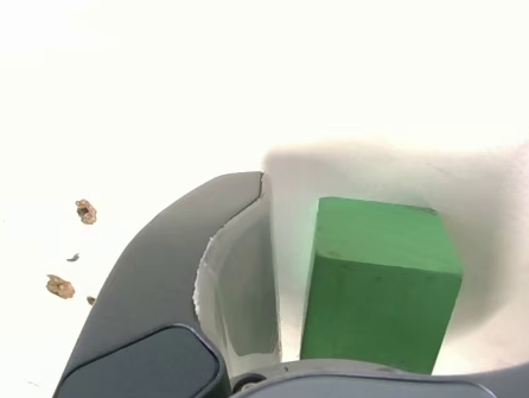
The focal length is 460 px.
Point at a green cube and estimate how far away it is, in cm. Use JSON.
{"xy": [380, 286], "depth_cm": 12.7}
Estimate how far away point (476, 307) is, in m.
0.17
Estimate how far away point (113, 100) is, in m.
0.15
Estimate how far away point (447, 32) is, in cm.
13.2
